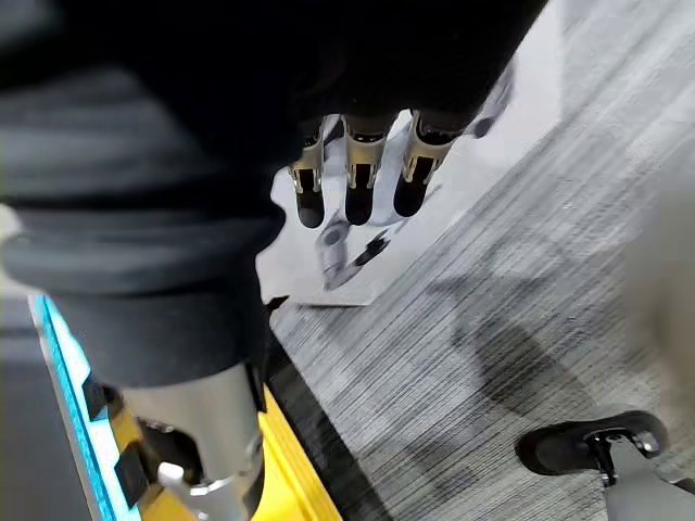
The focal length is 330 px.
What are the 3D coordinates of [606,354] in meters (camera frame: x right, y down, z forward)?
(0.365, 0.112, 0.437)

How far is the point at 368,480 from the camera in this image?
609 mm

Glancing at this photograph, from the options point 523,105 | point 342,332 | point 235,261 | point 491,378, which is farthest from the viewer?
point 342,332

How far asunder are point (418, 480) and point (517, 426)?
0.644 feet

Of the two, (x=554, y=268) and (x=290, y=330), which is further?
(x=290, y=330)

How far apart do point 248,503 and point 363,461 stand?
0.621 metres

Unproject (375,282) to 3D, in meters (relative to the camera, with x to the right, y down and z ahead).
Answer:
(0.065, 0.018, 0.569)

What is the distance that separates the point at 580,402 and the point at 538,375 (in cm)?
5.9

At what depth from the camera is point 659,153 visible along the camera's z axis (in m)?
0.423

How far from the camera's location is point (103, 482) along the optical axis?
0.902 m

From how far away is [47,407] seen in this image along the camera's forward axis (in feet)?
3.061

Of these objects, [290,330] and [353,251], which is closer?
[353,251]

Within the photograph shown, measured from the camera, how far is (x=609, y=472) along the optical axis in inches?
14.62

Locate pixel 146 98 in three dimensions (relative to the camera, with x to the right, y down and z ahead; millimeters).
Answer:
(-24, -22, 40)

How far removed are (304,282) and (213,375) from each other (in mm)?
356

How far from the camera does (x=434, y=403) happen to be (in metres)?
0.554

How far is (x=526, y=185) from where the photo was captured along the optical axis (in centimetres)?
50.6

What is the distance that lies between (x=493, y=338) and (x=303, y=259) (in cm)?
34.1

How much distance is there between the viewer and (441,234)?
568mm

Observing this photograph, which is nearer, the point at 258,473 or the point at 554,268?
the point at 258,473

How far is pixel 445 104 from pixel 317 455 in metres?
0.744

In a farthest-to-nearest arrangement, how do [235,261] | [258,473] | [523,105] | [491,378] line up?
1. [491,378]
2. [523,105]
3. [258,473]
4. [235,261]

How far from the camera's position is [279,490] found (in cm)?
47.7
